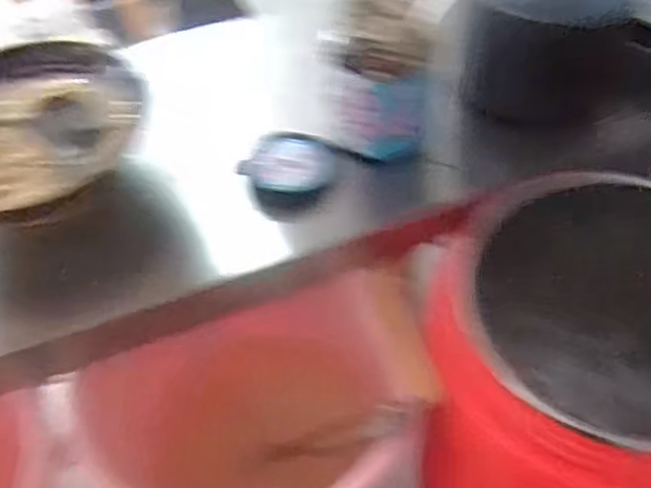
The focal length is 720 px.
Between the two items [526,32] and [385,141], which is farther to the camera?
[526,32]

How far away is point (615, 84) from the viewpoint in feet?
1.912

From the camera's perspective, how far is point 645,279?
55.4 cm

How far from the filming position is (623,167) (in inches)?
23.46

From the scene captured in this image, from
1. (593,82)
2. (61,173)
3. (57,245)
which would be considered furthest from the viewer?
(593,82)

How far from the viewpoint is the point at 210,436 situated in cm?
61.8

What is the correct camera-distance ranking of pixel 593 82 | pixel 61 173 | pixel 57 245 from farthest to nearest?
pixel 593 82
pixel 57 245
pixel 61 173

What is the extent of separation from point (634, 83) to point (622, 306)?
0.596 ft

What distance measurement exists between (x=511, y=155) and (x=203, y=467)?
385 millimetres

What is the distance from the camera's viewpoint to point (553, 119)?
0.616 metres

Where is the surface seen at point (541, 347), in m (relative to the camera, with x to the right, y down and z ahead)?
(0.182, 0.087, 0.606)

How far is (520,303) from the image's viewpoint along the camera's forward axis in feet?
2.002

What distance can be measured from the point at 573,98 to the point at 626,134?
0.173 feet

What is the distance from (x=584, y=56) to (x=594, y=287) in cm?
19.2

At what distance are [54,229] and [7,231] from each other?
0.031 metres

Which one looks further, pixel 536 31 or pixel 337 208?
pixel 536 31

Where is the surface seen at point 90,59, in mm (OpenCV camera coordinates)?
(-169, -133, 515)

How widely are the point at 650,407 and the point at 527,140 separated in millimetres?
243

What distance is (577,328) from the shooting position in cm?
59.1

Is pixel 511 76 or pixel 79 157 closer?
pixel 79 157

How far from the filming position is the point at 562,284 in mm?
594

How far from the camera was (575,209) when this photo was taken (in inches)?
22.83

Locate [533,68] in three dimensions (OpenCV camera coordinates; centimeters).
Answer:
(17.9, -15.0, 60.7)
